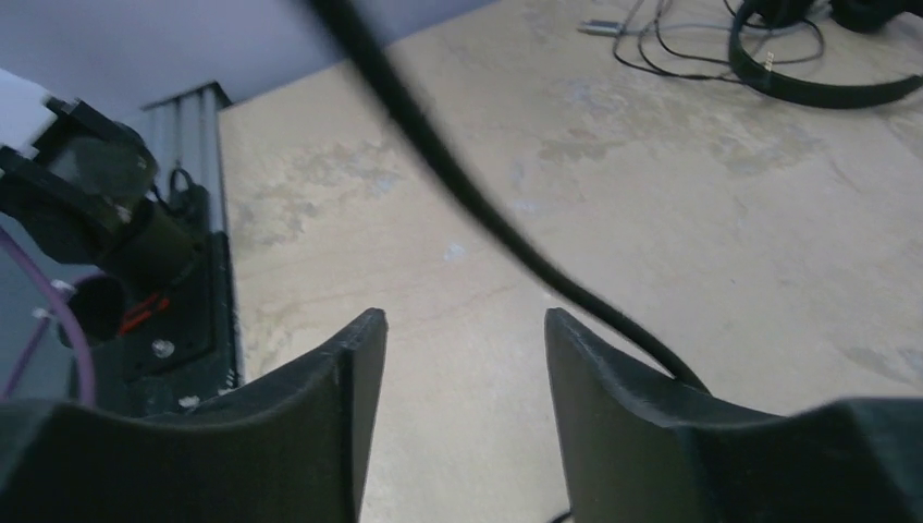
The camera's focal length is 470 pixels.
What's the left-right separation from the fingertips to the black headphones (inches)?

Just about 12.2 inches right.

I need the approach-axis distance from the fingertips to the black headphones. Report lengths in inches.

Still 10.3 inches.

